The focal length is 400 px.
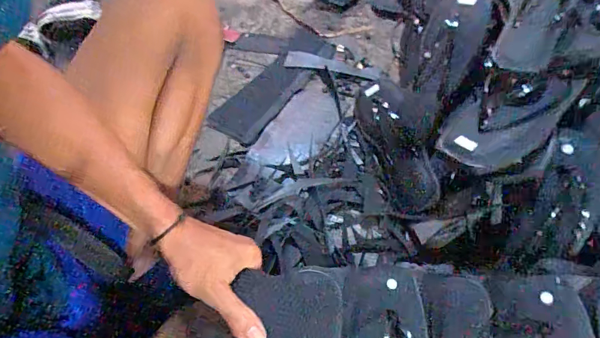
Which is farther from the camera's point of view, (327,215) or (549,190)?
(327,215)

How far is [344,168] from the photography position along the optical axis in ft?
2.051

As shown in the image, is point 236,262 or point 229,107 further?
point 229,107

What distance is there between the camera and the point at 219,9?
839mm

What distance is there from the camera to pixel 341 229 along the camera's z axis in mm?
580

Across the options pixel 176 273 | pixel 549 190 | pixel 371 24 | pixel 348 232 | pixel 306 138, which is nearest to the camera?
pixel 176 273

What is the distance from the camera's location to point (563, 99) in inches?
19.06

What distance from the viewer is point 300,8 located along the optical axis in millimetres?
858

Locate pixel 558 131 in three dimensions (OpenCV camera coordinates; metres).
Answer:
(0.320, -0.046, 0.490)

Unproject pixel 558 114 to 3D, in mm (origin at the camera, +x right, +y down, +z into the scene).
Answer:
(316, -67, 486)

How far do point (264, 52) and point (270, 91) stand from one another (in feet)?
0.335

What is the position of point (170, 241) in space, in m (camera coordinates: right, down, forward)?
(-0.116, 0.065, 0.356)

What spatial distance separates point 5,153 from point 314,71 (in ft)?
1.757

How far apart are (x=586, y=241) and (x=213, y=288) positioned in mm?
435

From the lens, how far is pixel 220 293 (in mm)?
343

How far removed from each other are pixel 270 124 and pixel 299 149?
0.251ft

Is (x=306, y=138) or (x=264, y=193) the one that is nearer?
(x=264, y=193)

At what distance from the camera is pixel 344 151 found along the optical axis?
65.0 centimetres

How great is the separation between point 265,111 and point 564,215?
0.476 m

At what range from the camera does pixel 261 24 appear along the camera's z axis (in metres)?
0.828

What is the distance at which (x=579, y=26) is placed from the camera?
515mm

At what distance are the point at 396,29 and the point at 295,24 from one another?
0.692ft

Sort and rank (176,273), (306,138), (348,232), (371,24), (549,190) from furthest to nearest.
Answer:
1. (371,24)
2. (306,138)
3. (348,232)
4. (549,190)
5. (176,273)
